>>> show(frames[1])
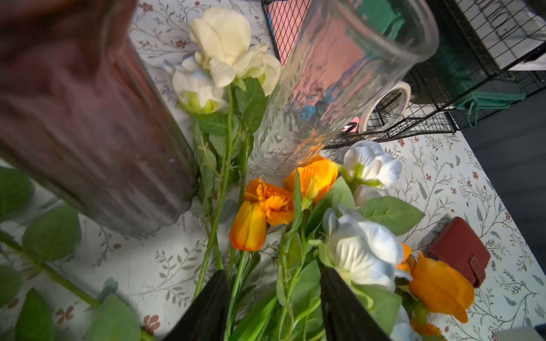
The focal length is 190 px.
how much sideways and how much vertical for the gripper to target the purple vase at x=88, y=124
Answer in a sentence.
Shift 0.069 metres to the left and 0.070 metres up.

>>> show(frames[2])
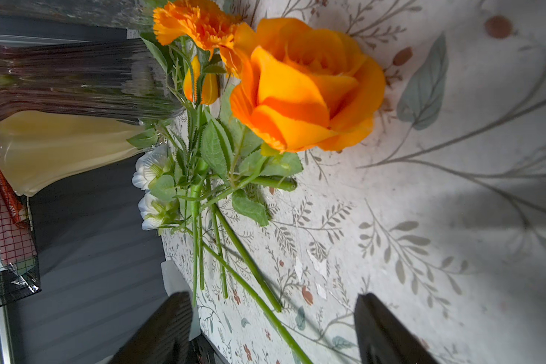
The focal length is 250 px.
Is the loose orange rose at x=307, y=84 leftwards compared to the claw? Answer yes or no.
no

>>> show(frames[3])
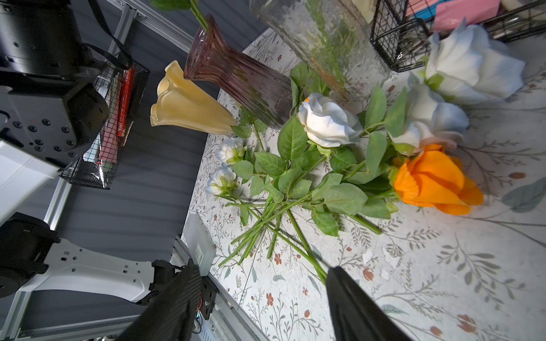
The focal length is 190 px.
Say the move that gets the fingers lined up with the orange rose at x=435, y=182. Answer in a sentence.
Move 0.143 metres to the right and 0.004 metres up to align with the orange rose at x=435, y=182.

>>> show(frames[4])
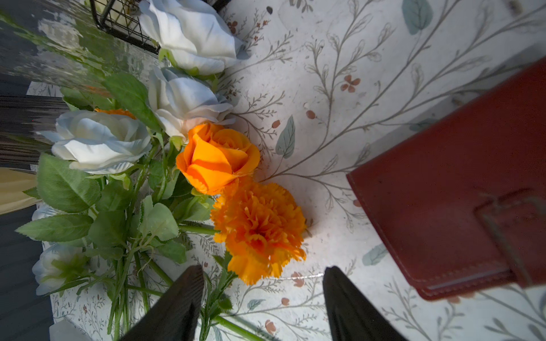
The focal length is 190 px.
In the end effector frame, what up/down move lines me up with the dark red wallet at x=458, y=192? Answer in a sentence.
Go 0.035 metres up.

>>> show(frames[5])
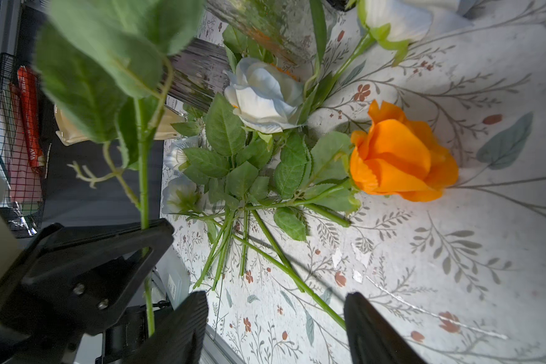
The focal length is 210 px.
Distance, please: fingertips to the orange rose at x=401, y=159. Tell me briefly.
Approximately 0.102 metres.

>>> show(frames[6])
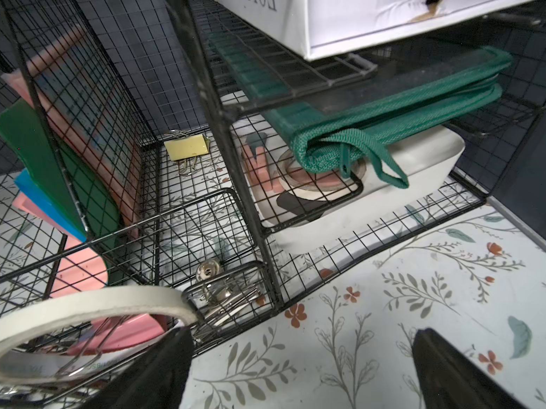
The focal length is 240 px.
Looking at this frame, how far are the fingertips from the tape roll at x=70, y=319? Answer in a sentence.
I estimate 0.098 metres.

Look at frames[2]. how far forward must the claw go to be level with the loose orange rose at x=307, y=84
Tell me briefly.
0.034 metres along the approach axis.

